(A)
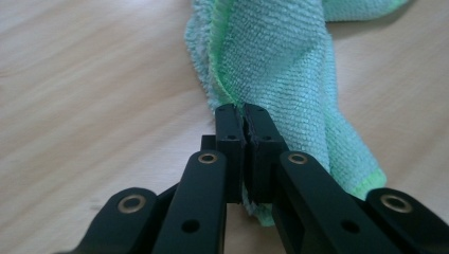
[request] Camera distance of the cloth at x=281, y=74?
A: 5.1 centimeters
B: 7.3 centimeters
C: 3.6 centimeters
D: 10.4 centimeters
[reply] D: 10.4 centimeters
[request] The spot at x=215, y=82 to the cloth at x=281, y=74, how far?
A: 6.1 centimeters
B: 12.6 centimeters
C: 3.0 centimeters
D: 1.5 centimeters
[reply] C: 3.0 centimeters
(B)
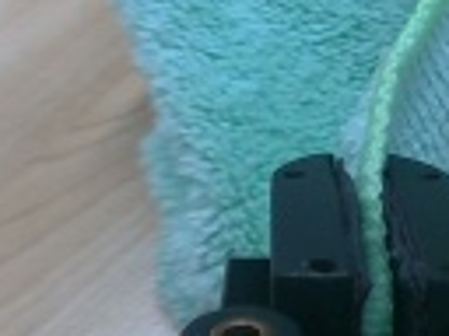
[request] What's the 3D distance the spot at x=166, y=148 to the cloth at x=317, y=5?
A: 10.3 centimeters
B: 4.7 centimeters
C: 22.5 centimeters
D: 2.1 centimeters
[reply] B: 4.7 centimeters
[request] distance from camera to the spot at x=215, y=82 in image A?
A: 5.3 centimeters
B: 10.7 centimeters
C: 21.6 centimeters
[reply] B: 10.7 centimeters
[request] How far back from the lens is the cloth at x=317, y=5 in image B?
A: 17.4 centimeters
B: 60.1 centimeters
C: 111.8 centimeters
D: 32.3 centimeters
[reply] A: 17.4 centimeters
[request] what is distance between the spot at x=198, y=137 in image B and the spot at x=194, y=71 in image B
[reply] 1.6 centimeters
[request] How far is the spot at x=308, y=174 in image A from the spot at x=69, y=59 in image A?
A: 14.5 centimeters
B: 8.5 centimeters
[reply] A: 14.5 centimeters
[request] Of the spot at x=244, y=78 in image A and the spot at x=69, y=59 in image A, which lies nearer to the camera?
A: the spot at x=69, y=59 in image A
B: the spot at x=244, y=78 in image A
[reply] B: the spot at x=244, y=78 in image A
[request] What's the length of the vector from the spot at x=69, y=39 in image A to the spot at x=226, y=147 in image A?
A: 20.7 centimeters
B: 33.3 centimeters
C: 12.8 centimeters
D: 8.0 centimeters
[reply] C: 12.8 centimeters
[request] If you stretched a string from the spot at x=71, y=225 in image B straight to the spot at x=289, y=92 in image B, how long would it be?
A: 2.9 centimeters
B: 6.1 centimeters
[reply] B: 6.1 centimeters
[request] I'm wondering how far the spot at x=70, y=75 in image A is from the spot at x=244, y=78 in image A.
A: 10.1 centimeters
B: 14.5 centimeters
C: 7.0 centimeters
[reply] A: 10.1 centimeters
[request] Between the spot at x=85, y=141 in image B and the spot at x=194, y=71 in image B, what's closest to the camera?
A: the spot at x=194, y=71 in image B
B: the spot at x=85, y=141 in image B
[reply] A: the spot at x=194, y=71 in image B
